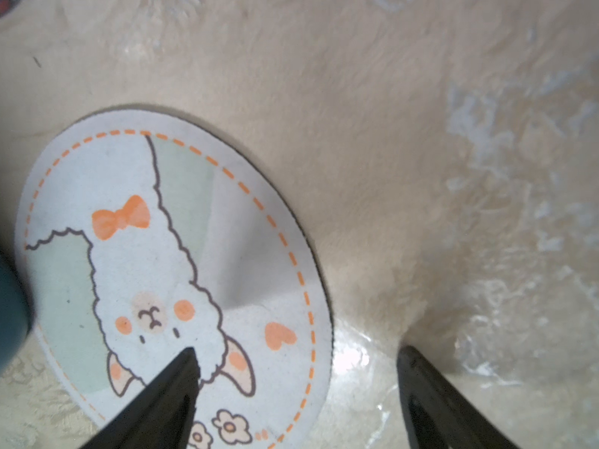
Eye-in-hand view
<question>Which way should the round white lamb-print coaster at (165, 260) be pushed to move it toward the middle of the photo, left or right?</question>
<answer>right</answer>
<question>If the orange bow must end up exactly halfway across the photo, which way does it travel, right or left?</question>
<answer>right</answer>
